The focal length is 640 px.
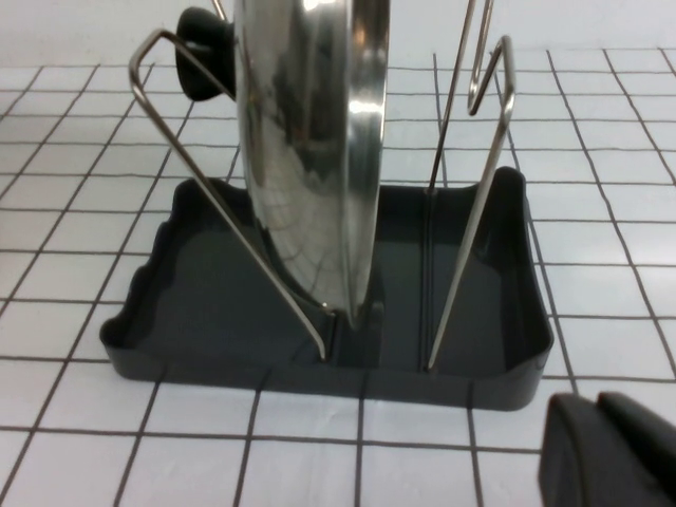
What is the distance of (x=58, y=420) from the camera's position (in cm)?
30.0

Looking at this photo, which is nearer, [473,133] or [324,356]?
[324,356]

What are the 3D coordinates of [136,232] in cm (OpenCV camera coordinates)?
(-12.3, -2.1, 39.7)

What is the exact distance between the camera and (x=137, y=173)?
0.441 meters

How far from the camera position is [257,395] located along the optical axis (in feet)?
1.008

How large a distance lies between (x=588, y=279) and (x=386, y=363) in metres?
0.131

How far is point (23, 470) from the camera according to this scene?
28.1 centimetres

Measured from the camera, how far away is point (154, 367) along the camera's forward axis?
0.997 feet

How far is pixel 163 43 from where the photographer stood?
1.823 feet

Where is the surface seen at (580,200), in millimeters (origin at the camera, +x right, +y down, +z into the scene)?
(157, -43, 414)

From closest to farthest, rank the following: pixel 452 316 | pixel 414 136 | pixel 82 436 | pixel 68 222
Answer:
pixel 82 436
pixel 452 316
pixel 68 222
pixel 414 136

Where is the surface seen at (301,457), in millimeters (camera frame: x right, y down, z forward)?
(-15, 84, 283)

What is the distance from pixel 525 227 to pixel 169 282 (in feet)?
0.655

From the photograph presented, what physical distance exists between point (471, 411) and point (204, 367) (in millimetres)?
127

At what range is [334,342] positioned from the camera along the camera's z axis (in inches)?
12.92

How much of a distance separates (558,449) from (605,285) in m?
0.275

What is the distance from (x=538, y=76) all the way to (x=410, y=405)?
344 millimetres

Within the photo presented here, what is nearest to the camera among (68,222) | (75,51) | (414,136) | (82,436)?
(82,436)

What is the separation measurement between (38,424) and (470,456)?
0.648 feet

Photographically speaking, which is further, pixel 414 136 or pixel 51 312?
pixel 414 136

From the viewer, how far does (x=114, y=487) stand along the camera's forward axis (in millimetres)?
276

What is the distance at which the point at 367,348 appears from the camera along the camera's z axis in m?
0.325

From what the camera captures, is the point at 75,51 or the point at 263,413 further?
the point at 75,51
